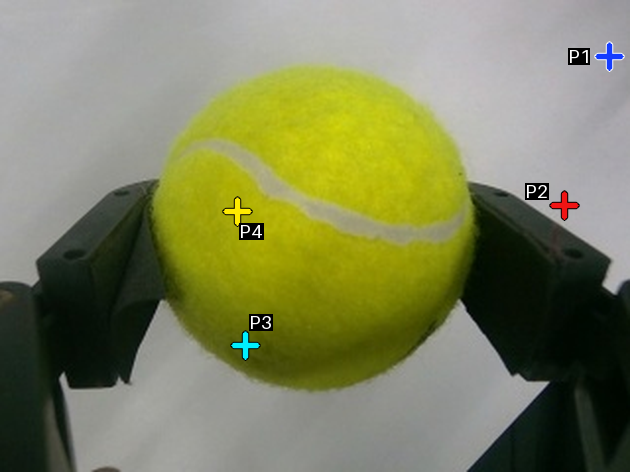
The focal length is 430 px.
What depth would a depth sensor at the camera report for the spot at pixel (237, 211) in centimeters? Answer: about 6.5 cm
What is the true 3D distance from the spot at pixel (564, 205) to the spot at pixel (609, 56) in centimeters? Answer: about 6.7 cm
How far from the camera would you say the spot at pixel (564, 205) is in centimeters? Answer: about 20.3 cm
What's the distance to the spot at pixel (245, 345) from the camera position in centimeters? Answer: about 7.0 cm
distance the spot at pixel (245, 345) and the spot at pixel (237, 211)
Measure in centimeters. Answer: about 2.2 cm
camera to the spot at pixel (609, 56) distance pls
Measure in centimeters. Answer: about 19.4 cm
